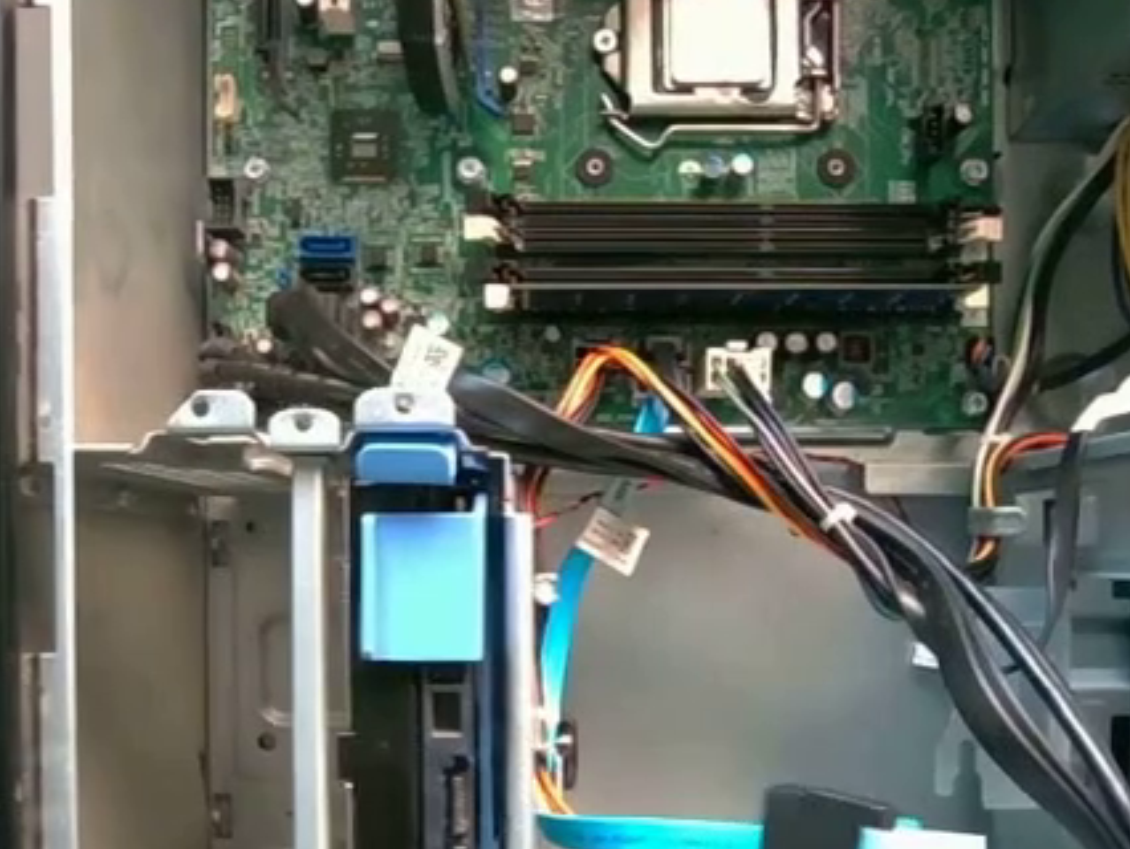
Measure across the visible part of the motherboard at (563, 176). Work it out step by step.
Real span: about 24.2 cm
Edges: (210, 176), (993, 176)
Apparent span = 993 - 210 = 783 px
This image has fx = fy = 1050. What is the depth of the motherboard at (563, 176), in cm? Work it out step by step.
Distance from the camera = focal length * real span / apparent span = 1050 * 24.2 / 783 = 32.5 cm
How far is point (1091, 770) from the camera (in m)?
0.23
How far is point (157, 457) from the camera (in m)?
0.20
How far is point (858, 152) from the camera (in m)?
0.33
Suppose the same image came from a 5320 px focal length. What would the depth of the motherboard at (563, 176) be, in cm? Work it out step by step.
Distance from the camera = focal length * real span / apparent span = 5320 * 24.2 / 783 = 164.4 cm
